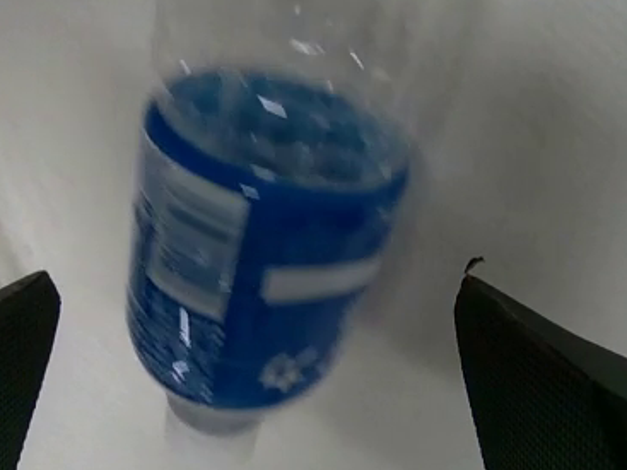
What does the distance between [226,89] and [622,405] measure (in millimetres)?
110

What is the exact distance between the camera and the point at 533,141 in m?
0.171

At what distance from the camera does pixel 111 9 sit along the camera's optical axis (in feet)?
0.633

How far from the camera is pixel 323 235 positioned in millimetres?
142

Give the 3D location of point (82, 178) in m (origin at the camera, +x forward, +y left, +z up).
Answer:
(0.227, 0.080, 0.020)

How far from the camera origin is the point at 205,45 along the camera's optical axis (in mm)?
188

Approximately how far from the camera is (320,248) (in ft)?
0.472

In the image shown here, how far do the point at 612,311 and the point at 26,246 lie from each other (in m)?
0.203

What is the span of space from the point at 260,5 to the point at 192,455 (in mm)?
182

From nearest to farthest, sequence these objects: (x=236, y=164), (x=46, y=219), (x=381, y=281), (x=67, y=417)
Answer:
(x=236, y=164) < (x=381, y=281) < (x=46, y=219) < (x=67, y=417)

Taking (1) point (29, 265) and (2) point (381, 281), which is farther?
(1) point (29, 265)

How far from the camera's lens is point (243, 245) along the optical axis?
142 mm

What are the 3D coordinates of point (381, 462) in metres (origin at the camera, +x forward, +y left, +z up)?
(0.239, -0.024, -0.080)

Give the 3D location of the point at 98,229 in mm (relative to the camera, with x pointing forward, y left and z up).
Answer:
(235, 77, 2)

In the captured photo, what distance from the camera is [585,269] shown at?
0.596 feet

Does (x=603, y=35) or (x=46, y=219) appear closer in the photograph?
(x=603, y=35)

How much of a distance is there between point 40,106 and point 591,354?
188mm

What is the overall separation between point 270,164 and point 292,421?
13.3cm

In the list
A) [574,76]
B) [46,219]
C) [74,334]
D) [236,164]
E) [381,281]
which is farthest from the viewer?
[74,334]

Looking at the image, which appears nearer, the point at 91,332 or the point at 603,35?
the point at 603,35

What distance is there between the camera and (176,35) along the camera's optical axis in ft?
0.623

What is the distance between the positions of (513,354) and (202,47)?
0.124 meters

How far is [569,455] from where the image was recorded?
93 millimetres
